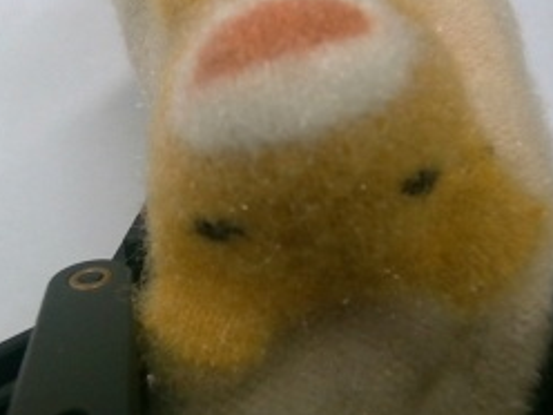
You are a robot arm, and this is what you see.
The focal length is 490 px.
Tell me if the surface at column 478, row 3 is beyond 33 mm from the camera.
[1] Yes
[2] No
1

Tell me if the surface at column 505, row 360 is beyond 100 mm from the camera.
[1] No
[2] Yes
1

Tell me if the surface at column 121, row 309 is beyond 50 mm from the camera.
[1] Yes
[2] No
1

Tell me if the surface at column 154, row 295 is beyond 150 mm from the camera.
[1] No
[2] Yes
1

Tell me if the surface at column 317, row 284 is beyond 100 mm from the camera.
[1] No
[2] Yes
1

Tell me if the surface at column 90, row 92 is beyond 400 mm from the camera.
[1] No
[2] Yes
1

